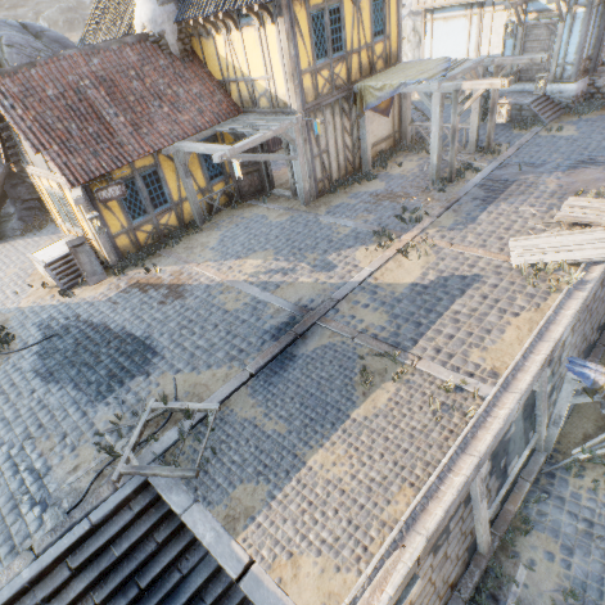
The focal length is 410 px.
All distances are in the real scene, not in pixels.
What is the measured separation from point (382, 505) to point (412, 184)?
1145cm

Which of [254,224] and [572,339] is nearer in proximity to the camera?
[572,339]

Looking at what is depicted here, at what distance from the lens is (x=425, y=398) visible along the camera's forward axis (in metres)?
7.37

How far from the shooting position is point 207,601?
627cm

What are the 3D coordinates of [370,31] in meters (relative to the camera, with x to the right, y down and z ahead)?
(2.21, -9.02, 14.38)

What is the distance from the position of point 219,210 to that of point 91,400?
29.9 ft

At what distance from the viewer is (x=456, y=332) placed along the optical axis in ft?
28.1

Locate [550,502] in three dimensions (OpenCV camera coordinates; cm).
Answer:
(514, 421, 877)

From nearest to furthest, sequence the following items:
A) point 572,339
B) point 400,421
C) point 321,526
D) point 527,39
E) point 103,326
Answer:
point 321,526 < point 400,421 < point 572,339 < point 103,326 < point 527,39

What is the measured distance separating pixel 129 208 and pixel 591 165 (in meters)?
14.5

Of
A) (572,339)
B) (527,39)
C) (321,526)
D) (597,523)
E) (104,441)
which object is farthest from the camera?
(527,39)

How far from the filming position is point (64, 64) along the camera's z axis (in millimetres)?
12137

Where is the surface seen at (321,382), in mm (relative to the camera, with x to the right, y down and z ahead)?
(354, 1578, 8034)

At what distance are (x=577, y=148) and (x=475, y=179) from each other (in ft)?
12.5

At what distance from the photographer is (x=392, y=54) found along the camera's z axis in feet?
51.2

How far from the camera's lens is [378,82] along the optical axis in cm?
1380

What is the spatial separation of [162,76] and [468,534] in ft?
50.4

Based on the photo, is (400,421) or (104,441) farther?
(104,441)

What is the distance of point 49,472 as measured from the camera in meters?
7.18

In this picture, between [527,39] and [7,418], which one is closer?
[7,418]

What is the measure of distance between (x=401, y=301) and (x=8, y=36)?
19.5 metres

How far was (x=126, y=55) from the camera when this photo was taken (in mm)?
13327

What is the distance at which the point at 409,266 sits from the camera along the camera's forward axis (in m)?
10.7
